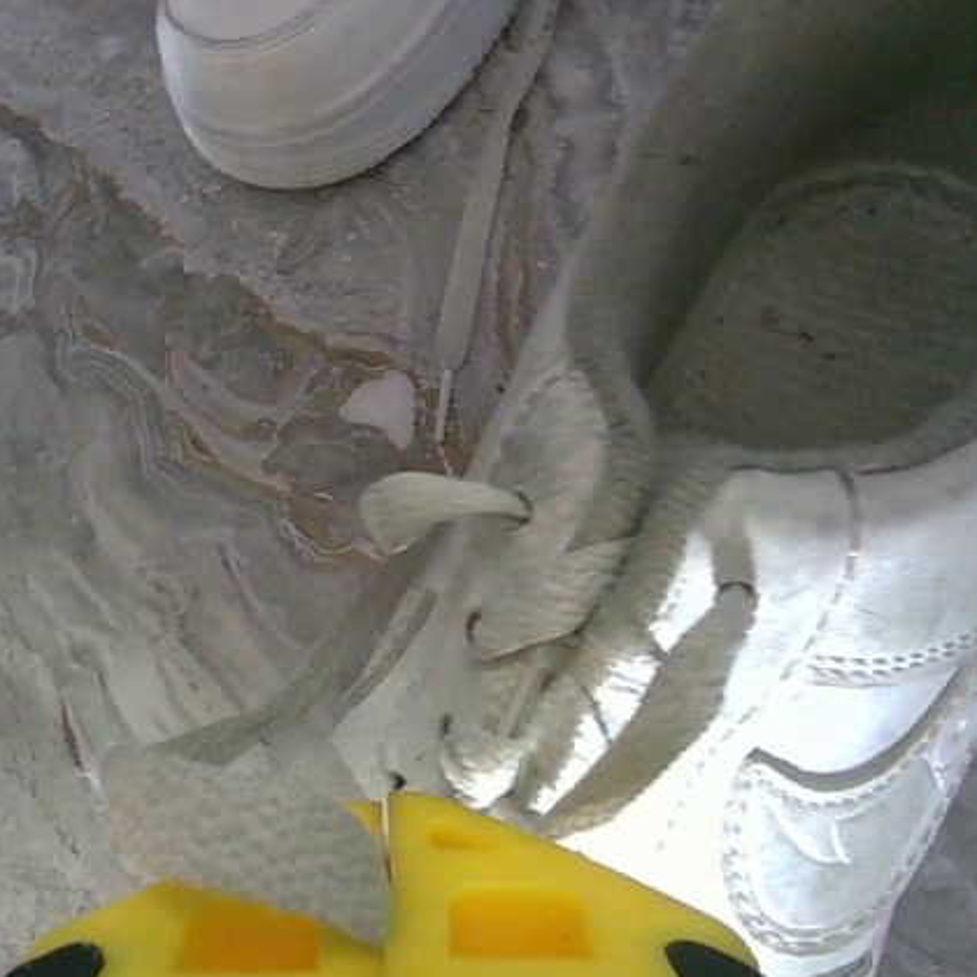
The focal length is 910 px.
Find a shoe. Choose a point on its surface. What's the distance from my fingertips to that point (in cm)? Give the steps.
Where the fingertips would meet: at (383, 845), depth ≈ 9.3 cm
Shoe: at (315, 56), depth ≈ 22.0 cm
Forward = object depth - fingertip depth = 22.0 - 9.3 = 12.7 cm
Right of the fingertips ≈ -1.5 cm
Down from the fingertips ≈ -14.4 cm
Straight-line distance = sqrt(forward^2 + right^2 + down^2) = sqrt(12.7^2 + (-1.5)^2 + (-14.4)^2) = 19.3 cm
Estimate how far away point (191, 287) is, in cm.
26.0
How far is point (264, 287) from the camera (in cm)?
25.2
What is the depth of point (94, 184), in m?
0.287
